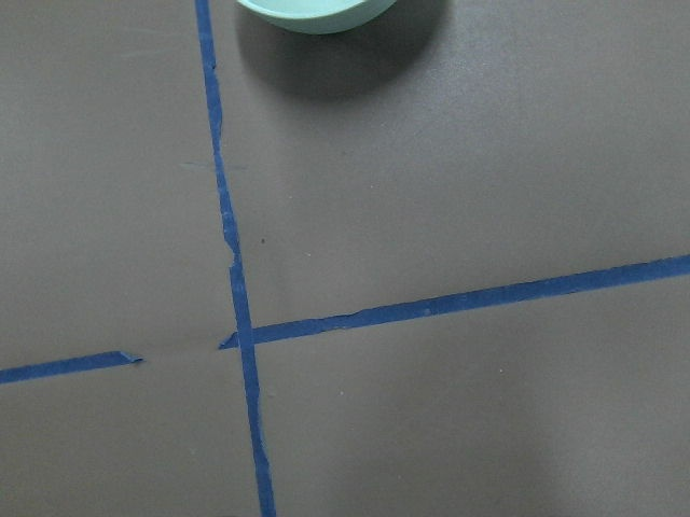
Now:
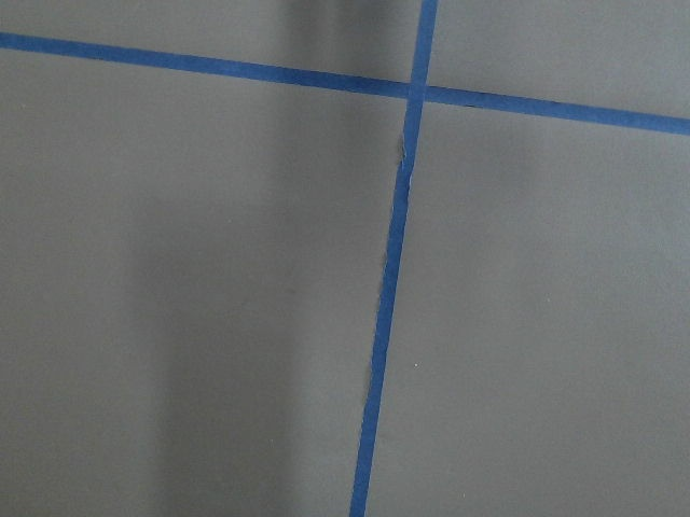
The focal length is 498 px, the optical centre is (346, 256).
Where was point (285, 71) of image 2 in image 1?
out of view
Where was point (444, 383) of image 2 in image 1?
out of view
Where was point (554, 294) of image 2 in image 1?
out of view
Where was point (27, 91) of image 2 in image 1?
[498, 350]
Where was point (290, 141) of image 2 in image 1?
out of view
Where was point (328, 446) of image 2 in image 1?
out of view
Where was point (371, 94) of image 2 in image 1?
out of view
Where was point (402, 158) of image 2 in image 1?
out of view
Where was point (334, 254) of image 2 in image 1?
out of view
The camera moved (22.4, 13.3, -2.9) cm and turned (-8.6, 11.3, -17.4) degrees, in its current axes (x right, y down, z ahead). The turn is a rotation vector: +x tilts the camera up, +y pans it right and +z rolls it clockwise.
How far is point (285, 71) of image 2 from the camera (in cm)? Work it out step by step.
In image 1: out of view, so can't triangulate
Depth ≈ 31.7 cm
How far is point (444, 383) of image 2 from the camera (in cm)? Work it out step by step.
In image 1: out of view, so can't triangulate
Depth ≈ 32.8 cm
